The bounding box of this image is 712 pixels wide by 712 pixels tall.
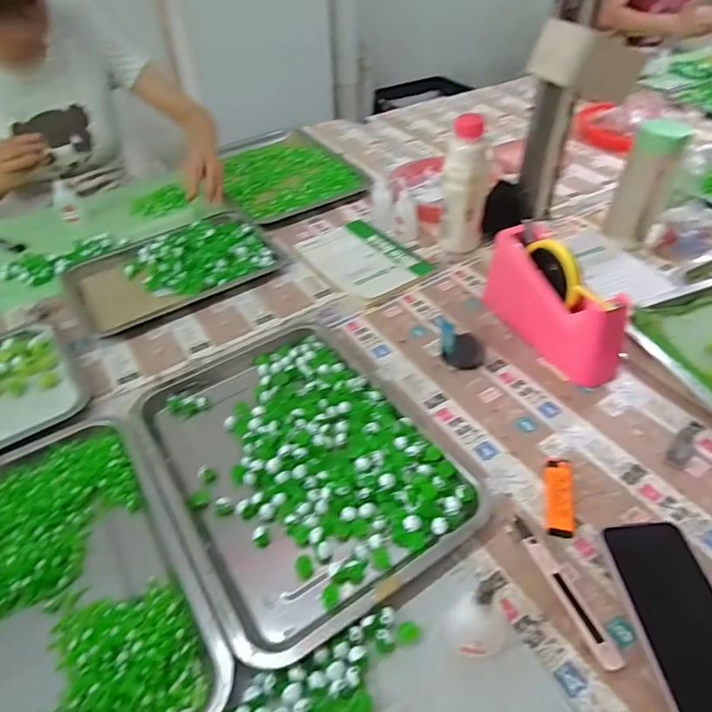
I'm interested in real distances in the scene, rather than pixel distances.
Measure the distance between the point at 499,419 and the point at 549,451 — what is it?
6.4cm

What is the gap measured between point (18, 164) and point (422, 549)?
3.101 ft

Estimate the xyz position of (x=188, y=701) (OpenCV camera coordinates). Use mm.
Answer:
(-127, 262, 390)

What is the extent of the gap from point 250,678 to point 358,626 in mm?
89

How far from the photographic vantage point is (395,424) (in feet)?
1.81

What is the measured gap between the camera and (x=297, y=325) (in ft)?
2.34

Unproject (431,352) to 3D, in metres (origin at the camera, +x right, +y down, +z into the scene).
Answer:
(0.097, -0.004, 0.666)

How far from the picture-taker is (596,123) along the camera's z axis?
1.21 metres

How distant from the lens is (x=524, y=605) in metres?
0.43

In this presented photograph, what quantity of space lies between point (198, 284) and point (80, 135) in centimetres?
51.8

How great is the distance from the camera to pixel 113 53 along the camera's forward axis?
1.02m

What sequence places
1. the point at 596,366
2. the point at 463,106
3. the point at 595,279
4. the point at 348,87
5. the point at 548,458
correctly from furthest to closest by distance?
the point at 348,87
the point at 463,106
the point at 595,279
the point at 596,366
the point at 548,458

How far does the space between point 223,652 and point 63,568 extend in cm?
18.2

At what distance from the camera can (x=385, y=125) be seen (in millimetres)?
1290

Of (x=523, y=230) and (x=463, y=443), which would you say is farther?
(x=523, y=230)

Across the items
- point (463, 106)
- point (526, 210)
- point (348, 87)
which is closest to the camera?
point (526, 210)

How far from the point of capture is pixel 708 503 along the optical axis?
1.619ft

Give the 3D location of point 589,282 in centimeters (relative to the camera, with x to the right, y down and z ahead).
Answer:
(33.6, -10.6, 74.3)

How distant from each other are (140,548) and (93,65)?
3.105ft

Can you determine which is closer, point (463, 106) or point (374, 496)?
point (374, 496)

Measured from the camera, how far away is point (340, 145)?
110.3 centimetres

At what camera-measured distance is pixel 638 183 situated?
77.3cm

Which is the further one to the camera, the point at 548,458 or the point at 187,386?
the point at 187,386
